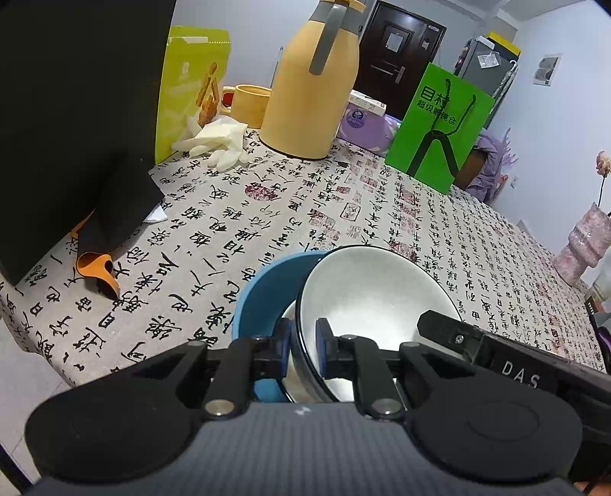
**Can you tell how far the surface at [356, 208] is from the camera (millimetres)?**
It's about 421 mm away.

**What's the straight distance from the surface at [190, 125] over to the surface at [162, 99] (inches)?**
Straight line: 3.7 in.

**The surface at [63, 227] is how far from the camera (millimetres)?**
219 mm from the camera.

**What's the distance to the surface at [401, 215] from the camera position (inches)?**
18.4 in from the camera.

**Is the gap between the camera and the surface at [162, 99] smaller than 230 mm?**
no

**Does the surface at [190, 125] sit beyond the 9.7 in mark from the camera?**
yes

